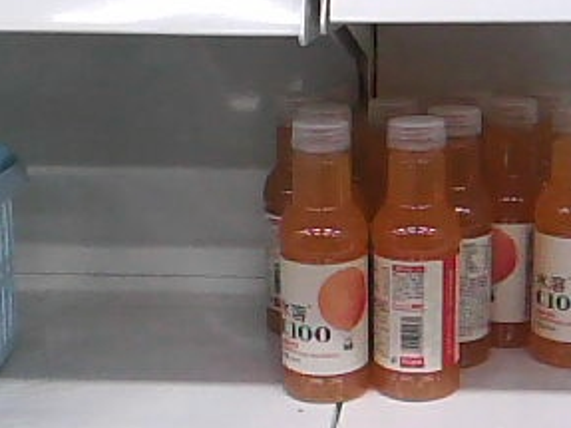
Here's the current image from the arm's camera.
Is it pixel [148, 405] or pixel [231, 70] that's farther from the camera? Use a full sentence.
Of pixel [148, 405] and pixel [231, 70], the one with the larger depth is pixel [231, 70].

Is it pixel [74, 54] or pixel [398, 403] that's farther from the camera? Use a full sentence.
Of pixel [74, 54] and pixel [398, 403], the one with the larger depth is pixel [74, 54].

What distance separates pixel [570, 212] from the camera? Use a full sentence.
From the lens, pixel [570, 212] is about 708 mm away.

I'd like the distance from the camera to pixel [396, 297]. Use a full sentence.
The camera's distance to pixel [396, 297] comes out to 669 mm.

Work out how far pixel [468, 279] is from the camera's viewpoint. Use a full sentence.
Pixel [468, 279] has a depth from the camera of 713 mm.

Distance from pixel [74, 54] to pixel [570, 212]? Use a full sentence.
The vector from pixel [570, 212] to pixel [74, 54] has a length of 457 mm.

